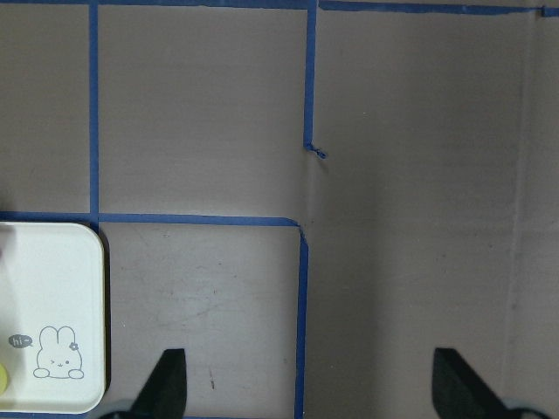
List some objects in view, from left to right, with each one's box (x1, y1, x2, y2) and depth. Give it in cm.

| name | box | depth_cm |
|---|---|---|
| yellow object | [0, 364, 8, 395] | 46.9 |
| white rectangular tray | [0, 223, 106, 414] | 47.1 |

